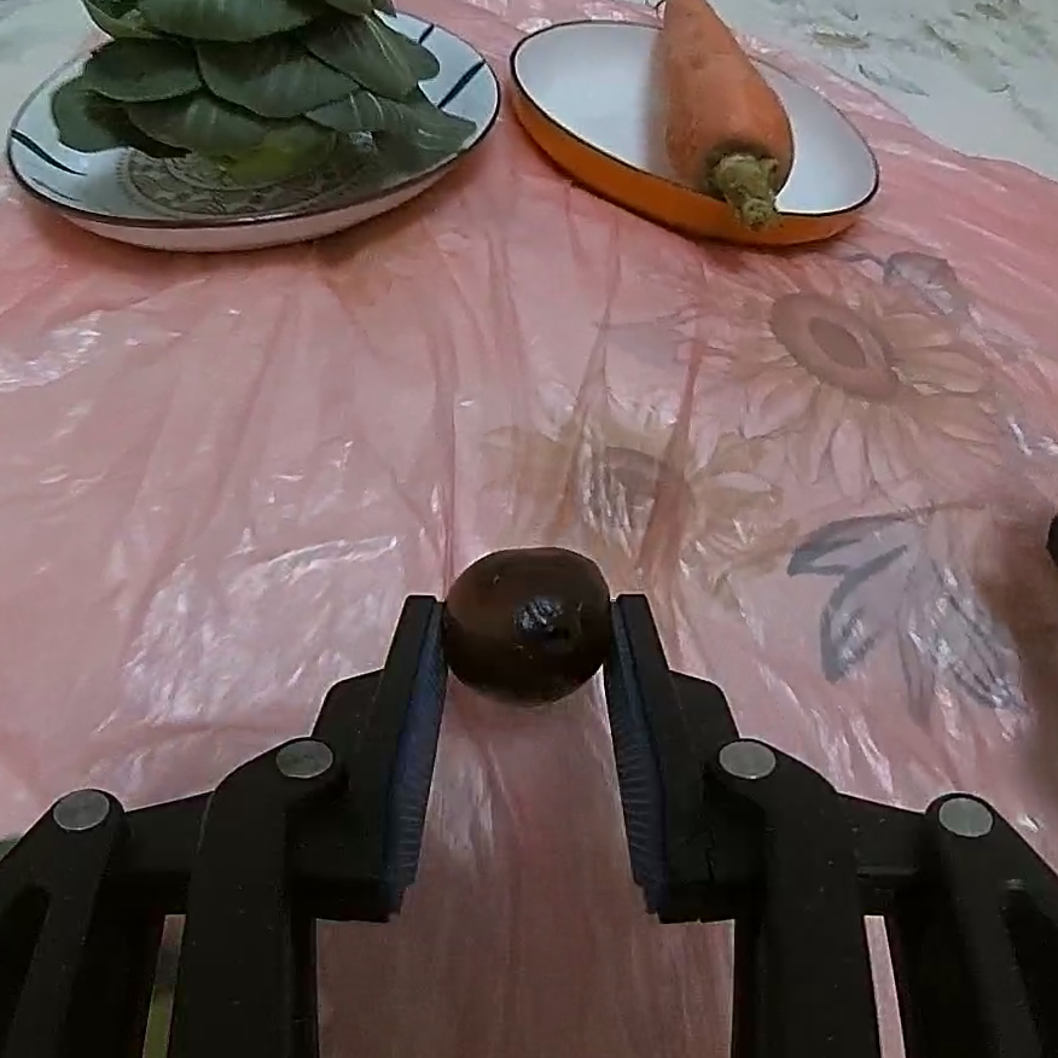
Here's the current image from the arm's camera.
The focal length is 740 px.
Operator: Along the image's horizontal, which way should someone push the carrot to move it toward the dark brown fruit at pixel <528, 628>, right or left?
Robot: Left.
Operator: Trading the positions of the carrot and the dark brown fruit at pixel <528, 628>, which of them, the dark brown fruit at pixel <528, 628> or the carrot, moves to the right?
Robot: The dark brown fruit.
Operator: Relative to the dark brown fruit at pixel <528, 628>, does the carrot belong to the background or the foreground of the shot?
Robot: The background.
